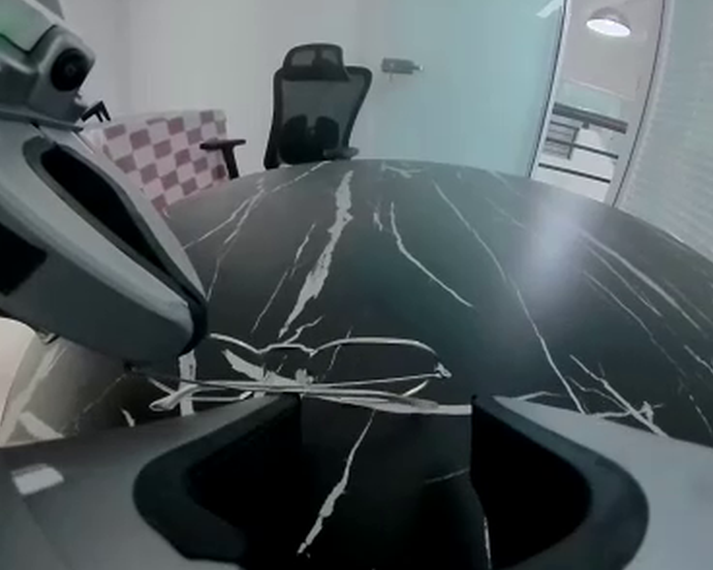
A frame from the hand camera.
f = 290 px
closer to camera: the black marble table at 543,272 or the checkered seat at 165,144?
the black marble table
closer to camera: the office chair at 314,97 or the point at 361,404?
the point at 361,404
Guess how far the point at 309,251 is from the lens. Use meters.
0.255m
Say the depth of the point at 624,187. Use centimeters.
56.7cm
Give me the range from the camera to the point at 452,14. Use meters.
1.083m
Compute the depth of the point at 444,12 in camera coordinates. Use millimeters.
1088mm
